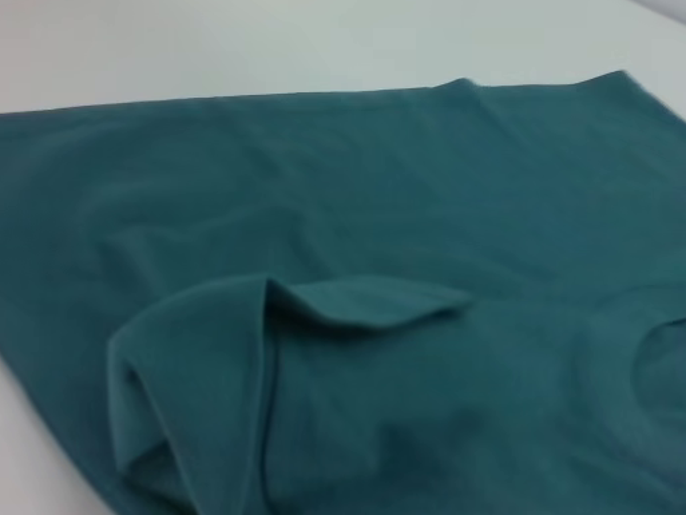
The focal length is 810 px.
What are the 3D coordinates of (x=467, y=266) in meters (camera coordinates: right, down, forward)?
(0.059, 0.004, 0.389)

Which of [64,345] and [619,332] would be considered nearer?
[64,345]

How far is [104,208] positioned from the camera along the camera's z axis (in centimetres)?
37.0

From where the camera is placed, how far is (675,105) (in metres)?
0.662

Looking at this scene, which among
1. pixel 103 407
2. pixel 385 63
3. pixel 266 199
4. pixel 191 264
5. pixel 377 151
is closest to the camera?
pixel 103 407

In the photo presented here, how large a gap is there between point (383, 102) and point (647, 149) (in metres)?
0.181

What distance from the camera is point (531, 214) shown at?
448mm

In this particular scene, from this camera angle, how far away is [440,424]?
0.291 m

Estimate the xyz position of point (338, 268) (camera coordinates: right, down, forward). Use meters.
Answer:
(-0.002, 0.005, 0.367)

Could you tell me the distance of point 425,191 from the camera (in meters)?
0.448

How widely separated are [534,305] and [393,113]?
0.670 feet

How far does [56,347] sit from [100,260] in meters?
0.057

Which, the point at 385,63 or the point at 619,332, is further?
the point at 385,63

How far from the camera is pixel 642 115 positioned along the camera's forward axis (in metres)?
0.608

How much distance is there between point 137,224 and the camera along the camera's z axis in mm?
365

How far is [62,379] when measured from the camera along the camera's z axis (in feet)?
0.905

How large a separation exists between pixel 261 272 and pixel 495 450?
0.125m

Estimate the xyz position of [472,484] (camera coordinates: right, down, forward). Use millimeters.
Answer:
(43, 76, 275)

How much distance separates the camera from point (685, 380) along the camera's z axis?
348 mm

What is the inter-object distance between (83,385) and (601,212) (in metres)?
0.310

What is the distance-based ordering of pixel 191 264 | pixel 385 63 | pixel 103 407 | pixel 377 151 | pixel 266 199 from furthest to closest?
1. pixel 385 63
2. pixel 377 151
3. pixel 266 199
4. pixel 191 264
5. pixel 103 407

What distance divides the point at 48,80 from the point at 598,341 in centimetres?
33.7

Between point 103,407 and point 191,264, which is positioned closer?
point 103,407
